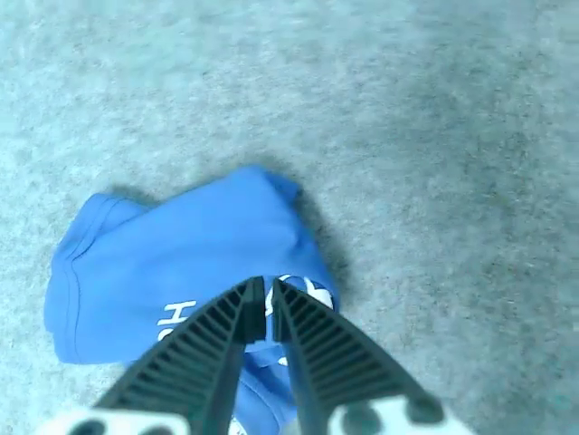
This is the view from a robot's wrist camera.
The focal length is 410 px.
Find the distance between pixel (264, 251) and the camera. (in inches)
The picture puts pixel (264, 251) at a depth of 9 in.
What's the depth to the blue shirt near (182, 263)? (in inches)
The z-distance from the camera to the blue shirt near (182, 263) is 10 in.
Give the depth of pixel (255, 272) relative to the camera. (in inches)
The camera's distance to pixel (255, 272) comes out to 9 in.
